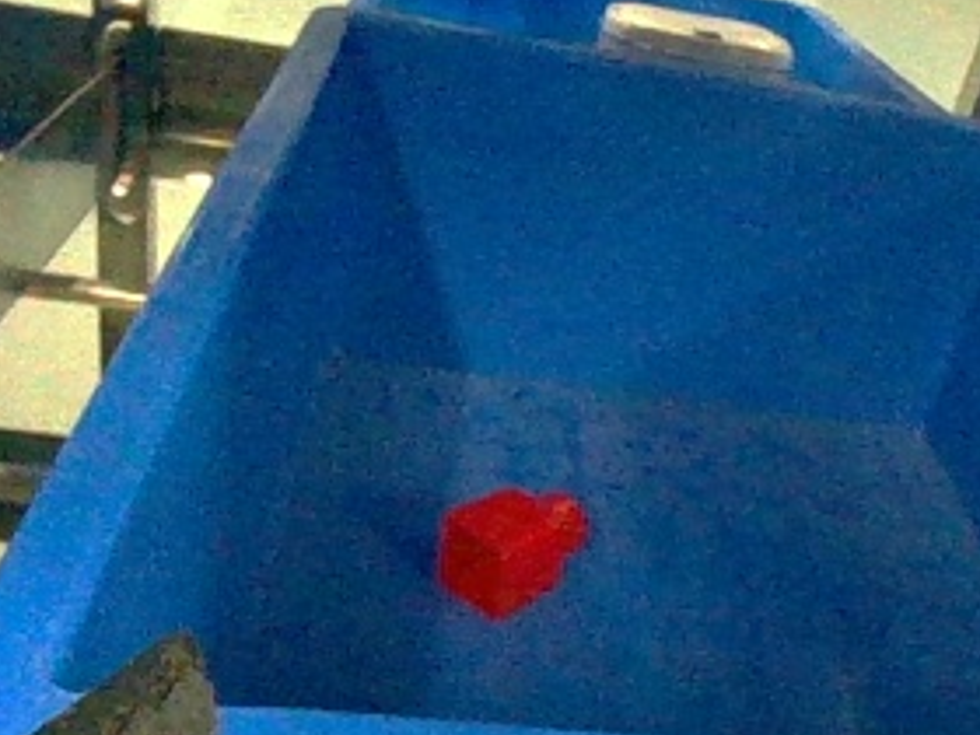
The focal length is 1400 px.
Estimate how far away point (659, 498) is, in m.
0.639
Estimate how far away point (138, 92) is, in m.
1.008
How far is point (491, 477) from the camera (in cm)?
62.5
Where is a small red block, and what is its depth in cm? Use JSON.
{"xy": [516, 547], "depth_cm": 52.2}
